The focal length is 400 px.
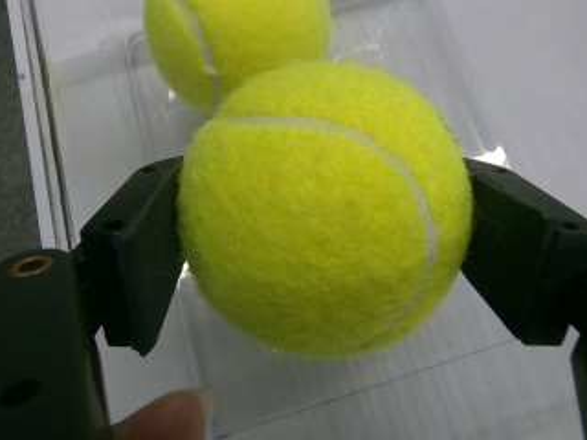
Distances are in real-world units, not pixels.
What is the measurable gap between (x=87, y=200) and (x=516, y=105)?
197 mm

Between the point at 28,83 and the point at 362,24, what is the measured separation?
0.16 metres

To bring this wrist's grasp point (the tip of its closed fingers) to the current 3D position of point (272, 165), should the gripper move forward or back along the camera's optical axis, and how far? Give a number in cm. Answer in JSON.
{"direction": "back", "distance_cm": 2.8}

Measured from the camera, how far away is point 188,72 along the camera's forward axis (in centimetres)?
13.1

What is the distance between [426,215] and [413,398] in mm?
98

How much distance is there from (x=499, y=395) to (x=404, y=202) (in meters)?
0.11

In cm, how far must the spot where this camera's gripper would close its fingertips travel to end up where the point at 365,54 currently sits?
11.3

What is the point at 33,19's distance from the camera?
19.3 centimetres

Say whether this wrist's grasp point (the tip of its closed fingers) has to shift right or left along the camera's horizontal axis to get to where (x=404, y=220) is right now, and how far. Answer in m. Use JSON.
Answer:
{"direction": "right", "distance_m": 0.017}

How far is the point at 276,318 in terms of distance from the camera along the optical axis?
3.39 inches

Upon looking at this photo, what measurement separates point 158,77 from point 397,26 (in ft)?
0.38

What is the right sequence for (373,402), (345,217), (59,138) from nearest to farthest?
(345,217) < (373,402) < (59,138)

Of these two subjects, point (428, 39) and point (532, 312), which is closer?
point (532, 312)

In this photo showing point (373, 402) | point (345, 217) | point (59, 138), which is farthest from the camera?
point (59, 138)

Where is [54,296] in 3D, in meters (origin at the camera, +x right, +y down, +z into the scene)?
(-0.040, 0.013, 0.066)

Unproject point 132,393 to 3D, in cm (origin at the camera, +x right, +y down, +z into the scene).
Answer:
(-6.2, 6.7, 15.4)

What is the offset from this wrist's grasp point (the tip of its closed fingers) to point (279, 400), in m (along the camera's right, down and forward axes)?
(-0.010, 0.073, 0.043)

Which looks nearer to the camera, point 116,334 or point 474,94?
point 116,334

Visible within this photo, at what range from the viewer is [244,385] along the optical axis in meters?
0.15

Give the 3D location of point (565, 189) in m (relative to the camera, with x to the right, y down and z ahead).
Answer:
(0.117, -0.013, 0.170)

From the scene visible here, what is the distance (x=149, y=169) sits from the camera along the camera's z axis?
10.1 cm

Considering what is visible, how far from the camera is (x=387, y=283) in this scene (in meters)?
0.08

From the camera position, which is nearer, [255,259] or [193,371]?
[255,259]

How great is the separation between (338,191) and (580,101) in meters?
0.17

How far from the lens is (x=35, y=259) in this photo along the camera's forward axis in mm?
75

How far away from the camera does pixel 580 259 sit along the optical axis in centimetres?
7.7

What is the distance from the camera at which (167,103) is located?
0.18 metres
